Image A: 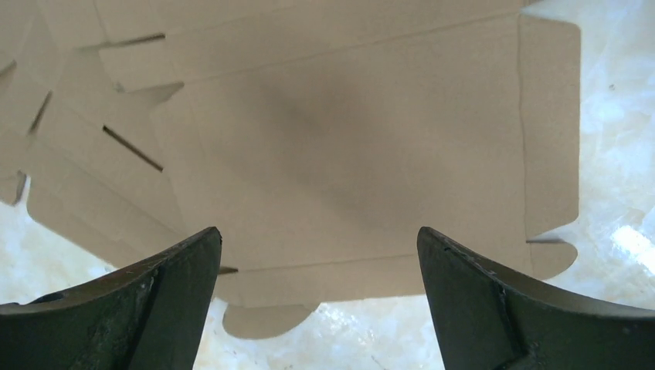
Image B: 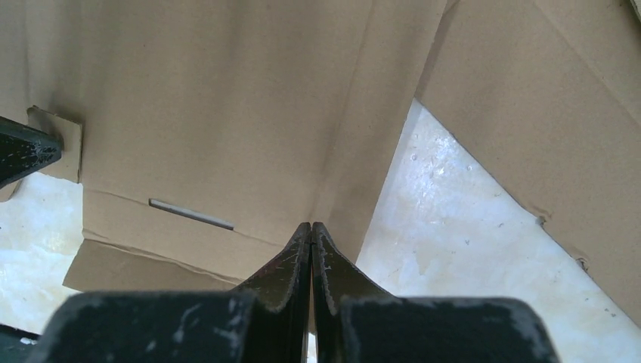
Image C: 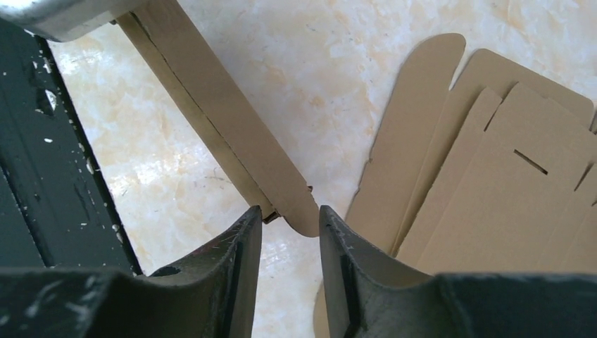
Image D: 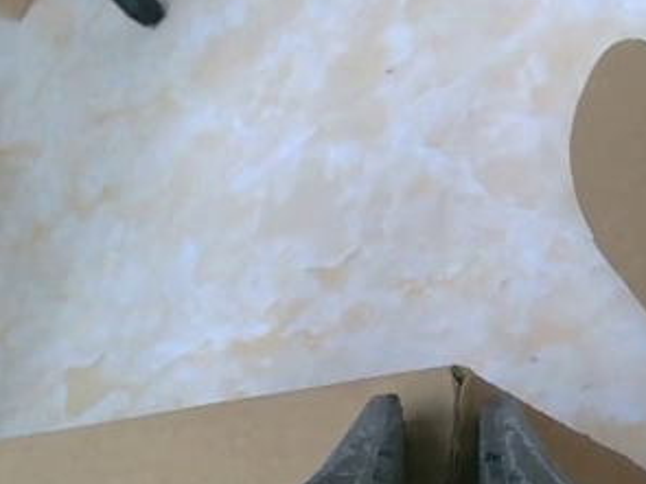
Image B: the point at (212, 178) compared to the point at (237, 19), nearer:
The point at (237, 19).
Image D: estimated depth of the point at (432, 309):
33.3 centimeters.
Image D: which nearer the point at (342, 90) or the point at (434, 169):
The point at (434, 169).
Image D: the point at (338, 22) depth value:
44.6 centimeters.
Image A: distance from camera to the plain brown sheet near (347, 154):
20.7 centimeters.
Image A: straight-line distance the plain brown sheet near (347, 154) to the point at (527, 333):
14.9 centimeters.
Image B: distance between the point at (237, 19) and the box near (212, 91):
3.5 centimeters.
